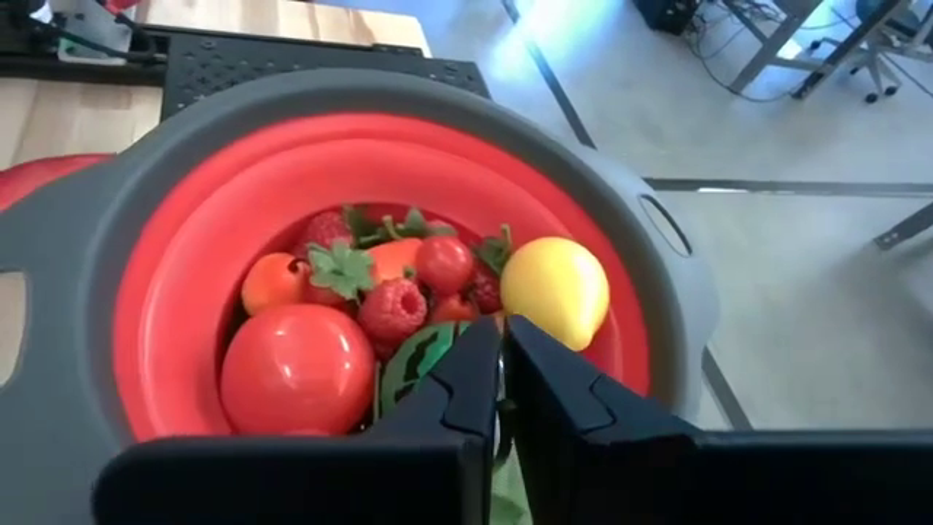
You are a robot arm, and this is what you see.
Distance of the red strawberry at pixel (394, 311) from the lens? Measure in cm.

17.3

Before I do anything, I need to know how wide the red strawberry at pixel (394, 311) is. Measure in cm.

2.5

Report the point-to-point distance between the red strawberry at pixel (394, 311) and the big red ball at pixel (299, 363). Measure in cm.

3.7

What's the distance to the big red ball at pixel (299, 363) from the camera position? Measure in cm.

15.8

